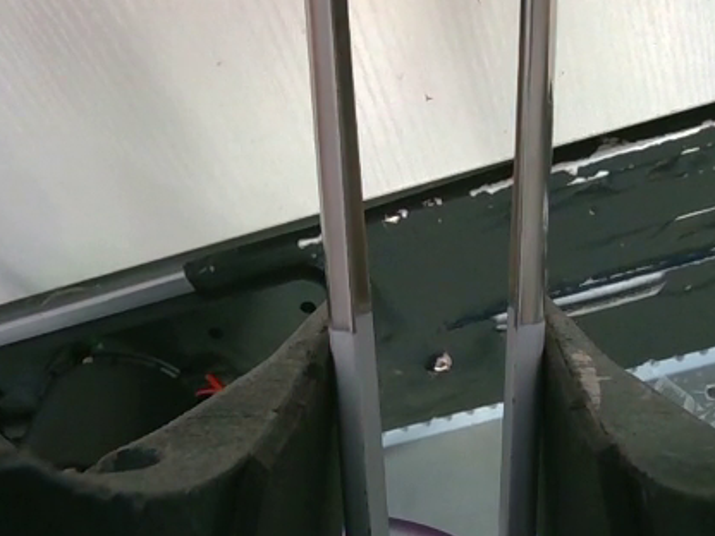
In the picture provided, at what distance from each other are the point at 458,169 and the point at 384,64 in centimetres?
4.9

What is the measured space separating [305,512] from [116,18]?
19.6 cm

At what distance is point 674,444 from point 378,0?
18.9cm

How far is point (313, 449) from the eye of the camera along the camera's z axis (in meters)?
0.094

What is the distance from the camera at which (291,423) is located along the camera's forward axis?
88 mm

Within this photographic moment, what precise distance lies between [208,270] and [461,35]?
0.445 feet

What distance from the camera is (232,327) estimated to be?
312 millimetres

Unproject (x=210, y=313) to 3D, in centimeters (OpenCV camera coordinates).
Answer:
(-5.8, 1.8, 30.9)

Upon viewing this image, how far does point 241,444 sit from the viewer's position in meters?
0.081

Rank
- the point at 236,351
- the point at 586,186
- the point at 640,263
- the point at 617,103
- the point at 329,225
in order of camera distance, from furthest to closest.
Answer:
the point at 236,351, the point at 640,263, the point at 586,186, the point at 617,103, the point at 329,225

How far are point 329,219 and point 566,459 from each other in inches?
1.91

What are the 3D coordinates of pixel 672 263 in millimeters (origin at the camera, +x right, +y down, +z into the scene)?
(129, -2, 291)

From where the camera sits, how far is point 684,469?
0.065m

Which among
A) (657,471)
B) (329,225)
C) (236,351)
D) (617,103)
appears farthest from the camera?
(236,351)

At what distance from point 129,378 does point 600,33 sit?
0.218 m

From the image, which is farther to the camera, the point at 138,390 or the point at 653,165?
the point at 138,390

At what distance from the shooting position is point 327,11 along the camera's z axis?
0.358 ft

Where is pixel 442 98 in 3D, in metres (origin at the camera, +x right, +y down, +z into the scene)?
(0.030, -0.059, 0.252)

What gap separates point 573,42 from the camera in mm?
236

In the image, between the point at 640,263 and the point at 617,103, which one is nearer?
the point at 617,103

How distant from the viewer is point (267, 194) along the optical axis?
280mm

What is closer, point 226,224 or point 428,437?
point 226,224

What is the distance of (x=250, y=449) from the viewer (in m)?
0.078
